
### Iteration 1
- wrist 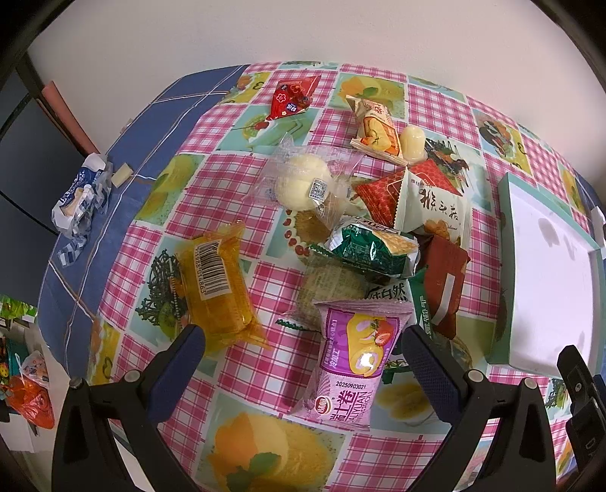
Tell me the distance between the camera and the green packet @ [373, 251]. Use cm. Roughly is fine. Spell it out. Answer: Fifteen centimetres.
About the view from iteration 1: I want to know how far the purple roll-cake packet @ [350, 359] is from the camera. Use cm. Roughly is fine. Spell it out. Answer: Twelve centimetres.

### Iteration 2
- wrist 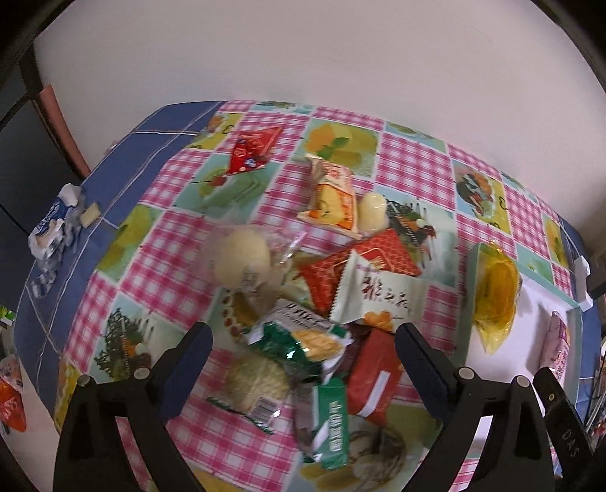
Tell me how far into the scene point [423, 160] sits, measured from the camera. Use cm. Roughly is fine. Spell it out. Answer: Thirty centimetres.
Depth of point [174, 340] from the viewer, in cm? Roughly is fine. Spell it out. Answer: Nineteen centimetres.
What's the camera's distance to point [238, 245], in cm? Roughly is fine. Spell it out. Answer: Nineteen centimetres.
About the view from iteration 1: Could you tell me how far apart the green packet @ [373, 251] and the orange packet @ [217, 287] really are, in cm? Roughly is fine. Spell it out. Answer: Eleven centimetres.
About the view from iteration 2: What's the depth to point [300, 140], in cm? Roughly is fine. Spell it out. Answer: Thirty-two centimetres.
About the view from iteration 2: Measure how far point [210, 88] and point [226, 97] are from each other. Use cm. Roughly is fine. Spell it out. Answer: Five centimetres.
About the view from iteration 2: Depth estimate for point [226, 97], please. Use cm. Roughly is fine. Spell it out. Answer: Forty centimetres.
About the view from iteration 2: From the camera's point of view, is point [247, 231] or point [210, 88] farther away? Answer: Point [210, 88].
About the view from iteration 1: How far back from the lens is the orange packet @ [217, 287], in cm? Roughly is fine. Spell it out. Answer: Sixteen centimetres.
